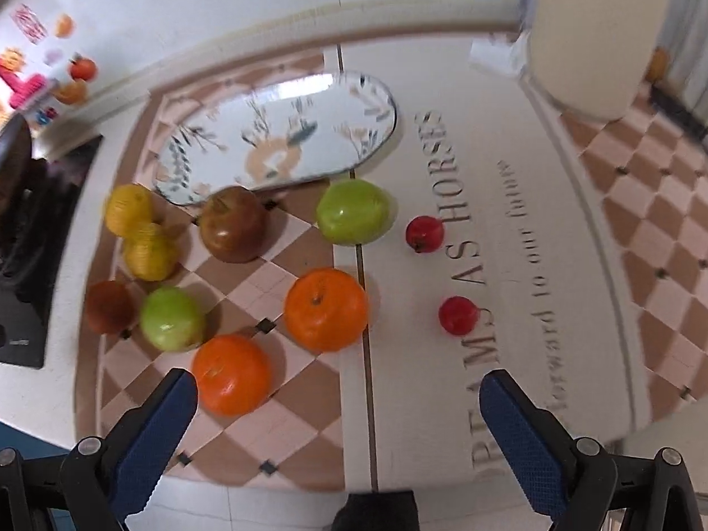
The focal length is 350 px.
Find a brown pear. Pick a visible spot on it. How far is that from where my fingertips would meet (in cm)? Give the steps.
Where the fingertips would meet: pixel (340, 368), depth ≈ 12.9 cm
Brown pear: pixel (233, 225), depth ≈ 28.1 cm
Forward = object depth − fingertip depth = 28.1 − 12.9 = 15.2 cm
Right of the fingertips ≈ -8.9 cm
Down from the fingertips ≈ -7.7 cm
Straight-line distance = √(forward² + right² + down²) = √(15.2² + (-8.9)² + (-7.7)²) = 19.2 cm
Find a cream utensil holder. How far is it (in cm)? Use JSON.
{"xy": [592, 44], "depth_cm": 21.0}
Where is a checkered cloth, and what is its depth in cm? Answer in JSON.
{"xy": [250, 431], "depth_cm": 26.1}
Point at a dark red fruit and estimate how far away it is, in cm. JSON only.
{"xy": [110, 306], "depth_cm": 30.5}
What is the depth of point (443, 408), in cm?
23.9
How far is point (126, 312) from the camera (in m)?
0.317
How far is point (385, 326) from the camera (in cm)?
27.2
